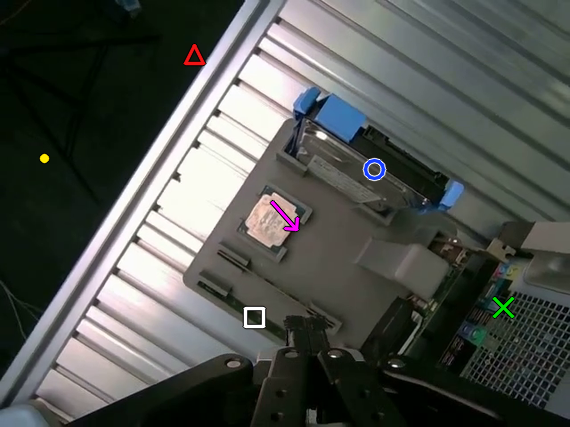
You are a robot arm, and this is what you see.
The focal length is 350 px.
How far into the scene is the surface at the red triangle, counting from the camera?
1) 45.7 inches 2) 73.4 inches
1

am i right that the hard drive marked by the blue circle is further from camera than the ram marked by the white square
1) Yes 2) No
2

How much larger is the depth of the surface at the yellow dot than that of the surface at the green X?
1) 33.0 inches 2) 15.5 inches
1

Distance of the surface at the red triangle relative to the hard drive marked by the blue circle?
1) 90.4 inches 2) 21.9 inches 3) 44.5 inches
3

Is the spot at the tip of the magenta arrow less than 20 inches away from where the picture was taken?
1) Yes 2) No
1

